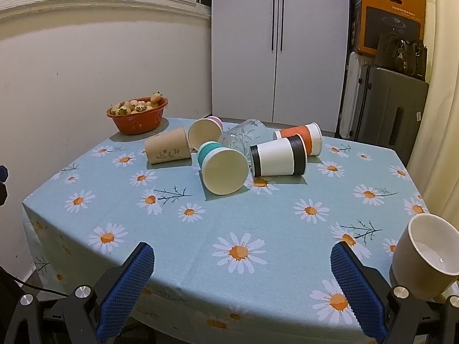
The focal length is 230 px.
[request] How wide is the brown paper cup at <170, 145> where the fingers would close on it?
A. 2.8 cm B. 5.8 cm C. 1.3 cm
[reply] B
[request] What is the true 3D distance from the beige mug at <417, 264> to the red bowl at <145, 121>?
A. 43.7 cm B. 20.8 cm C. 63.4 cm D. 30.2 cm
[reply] C
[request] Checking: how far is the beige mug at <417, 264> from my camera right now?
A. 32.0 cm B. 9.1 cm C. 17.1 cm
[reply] C
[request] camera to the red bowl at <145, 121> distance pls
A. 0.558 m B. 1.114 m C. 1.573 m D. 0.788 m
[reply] A
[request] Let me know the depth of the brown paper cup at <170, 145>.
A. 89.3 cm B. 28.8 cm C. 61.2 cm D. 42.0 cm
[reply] D
